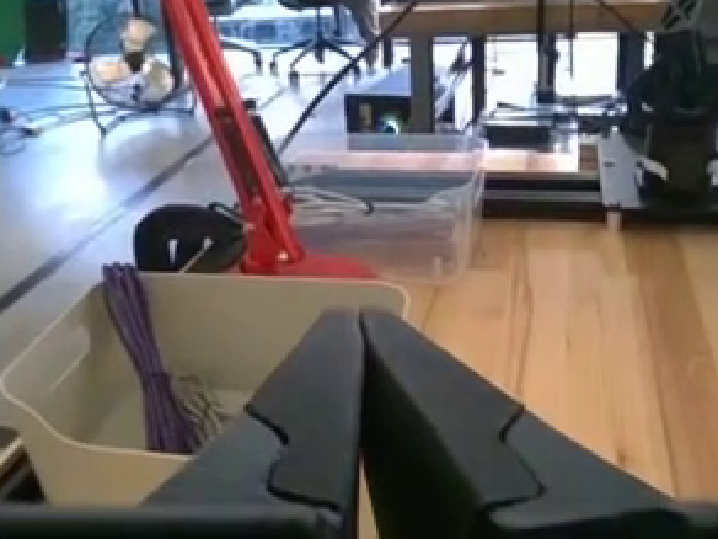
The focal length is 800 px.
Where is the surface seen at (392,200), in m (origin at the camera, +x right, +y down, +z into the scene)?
(0.029, -0.066, 0.756)

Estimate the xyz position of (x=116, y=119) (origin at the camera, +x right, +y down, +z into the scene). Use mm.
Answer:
(-1361, -838, 4314)

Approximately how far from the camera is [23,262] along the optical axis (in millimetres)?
2716

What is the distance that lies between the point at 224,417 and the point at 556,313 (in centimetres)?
25.0

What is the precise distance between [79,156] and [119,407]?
354.4 cm

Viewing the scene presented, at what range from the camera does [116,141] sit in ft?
12.89

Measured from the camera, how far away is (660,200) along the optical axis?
0.71 m

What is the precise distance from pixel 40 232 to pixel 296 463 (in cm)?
312.0

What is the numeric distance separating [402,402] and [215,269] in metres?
0.58

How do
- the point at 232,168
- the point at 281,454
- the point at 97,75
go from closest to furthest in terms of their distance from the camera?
1. the point at 281,454
2. the point at 232,168
3. the point at 97,75

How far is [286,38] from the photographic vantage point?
15.094ft

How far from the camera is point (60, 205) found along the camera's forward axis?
3.19m

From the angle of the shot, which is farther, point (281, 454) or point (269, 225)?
point (269, 225)

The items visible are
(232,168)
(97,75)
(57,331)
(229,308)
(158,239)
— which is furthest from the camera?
(97,75)

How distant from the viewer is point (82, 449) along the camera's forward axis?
0.38m

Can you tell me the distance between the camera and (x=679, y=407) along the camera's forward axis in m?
0.48

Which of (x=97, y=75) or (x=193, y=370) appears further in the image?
(x=97, y=75)

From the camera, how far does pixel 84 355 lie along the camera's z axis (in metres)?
0.46

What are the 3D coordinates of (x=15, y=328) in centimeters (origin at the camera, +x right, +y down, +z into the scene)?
(-102.5, 17.7, 230.6)

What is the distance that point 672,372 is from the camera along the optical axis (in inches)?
20.24

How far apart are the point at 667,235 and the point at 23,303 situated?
86.08 inches

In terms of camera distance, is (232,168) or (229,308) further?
(232,168)
